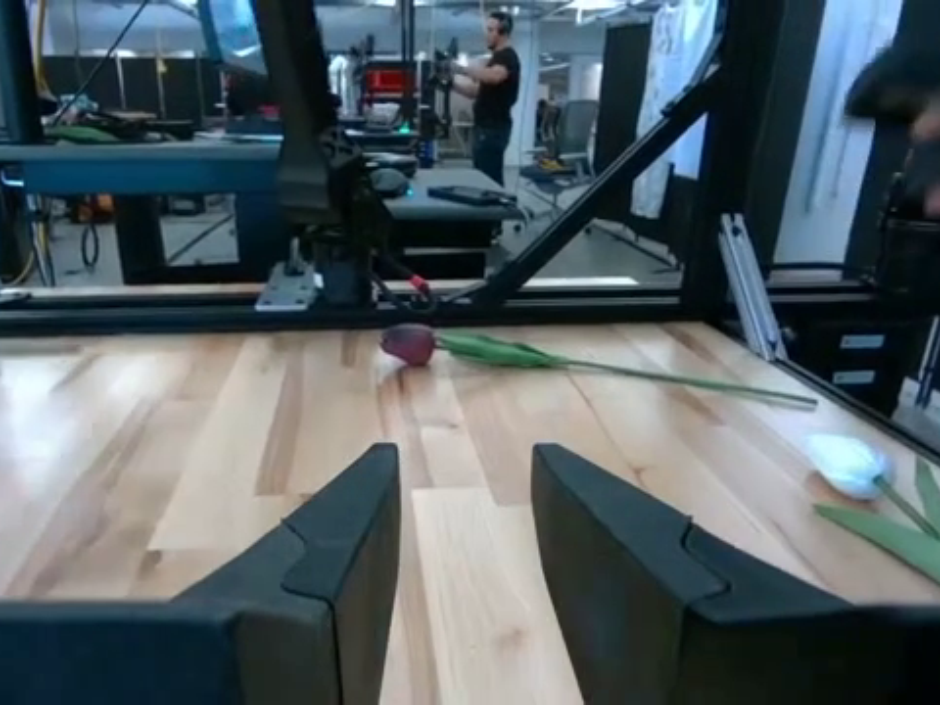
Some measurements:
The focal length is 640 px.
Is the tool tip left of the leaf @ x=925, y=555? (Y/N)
Y.
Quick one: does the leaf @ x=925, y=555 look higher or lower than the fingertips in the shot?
Lower.
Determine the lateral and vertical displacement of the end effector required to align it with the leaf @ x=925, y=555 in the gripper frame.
Right: 22.8 cm; down: 13.0 cm.
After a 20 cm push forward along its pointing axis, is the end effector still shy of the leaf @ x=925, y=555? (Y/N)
N.
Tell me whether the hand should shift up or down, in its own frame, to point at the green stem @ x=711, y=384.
Down.
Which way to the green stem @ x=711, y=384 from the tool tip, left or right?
Right.
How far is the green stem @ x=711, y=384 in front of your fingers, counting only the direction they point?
About 35.7 cm.
